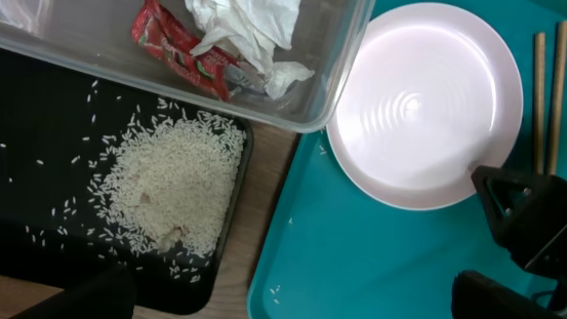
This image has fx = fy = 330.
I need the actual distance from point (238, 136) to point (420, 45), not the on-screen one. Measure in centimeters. Approximately 19.2 centimeters
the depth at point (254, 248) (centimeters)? Approximately 32.9 centimeters
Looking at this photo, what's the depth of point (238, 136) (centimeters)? Approximately 31.4 centimeters
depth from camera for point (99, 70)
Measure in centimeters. Approximately 26.5 centimeters
